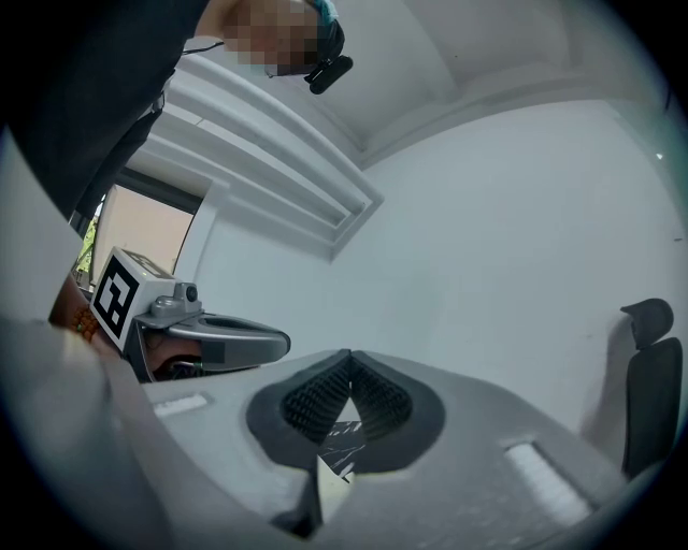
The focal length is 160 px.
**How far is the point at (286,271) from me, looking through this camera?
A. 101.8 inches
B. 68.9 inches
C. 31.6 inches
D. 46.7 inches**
D. 46.7 inches

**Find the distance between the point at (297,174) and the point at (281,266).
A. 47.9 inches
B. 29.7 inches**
B. 29.7 inches

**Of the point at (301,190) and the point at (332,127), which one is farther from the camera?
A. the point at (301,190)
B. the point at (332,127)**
B. the point at (332,127)

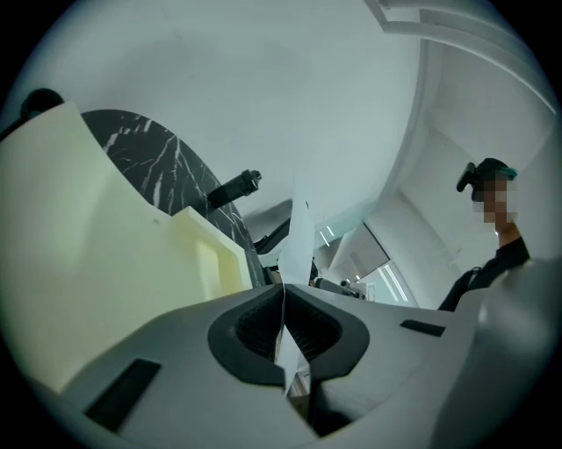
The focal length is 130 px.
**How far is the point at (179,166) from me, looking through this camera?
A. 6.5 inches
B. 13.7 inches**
B. 13.7 inches

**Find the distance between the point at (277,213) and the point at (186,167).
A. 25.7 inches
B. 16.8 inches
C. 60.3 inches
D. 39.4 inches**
D. 39.4 inches

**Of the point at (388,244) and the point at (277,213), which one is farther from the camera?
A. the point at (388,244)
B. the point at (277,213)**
A. the point at (388,244)

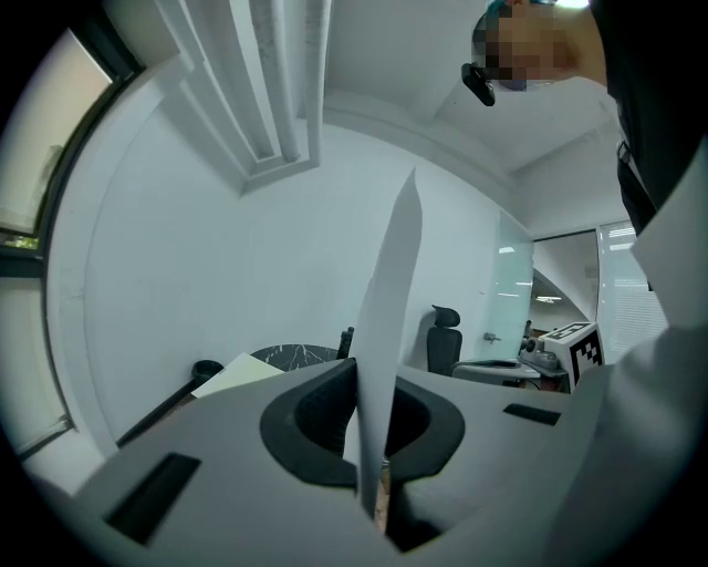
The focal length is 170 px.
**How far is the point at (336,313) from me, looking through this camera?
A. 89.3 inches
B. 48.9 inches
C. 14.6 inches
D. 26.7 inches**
B. 48.9 inches

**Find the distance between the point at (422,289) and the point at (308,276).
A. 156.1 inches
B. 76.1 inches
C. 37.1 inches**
C. 37.1 inches

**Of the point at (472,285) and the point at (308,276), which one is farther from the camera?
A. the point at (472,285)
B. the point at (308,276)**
A. the point at (472,285)

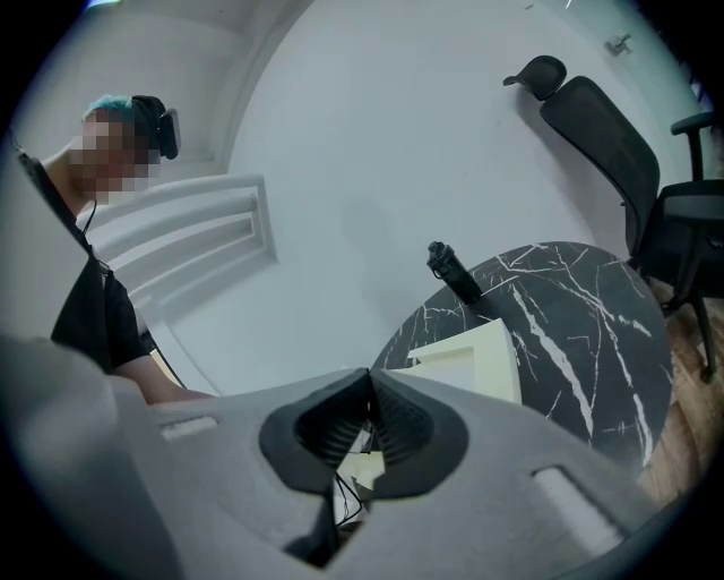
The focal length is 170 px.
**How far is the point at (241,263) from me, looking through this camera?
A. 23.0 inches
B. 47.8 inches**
B. 47.8 inches

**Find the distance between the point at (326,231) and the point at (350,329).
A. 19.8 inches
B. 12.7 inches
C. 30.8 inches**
C. 30.8 inches

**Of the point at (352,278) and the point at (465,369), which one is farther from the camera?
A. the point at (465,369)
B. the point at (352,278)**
B. the point at (352,278)

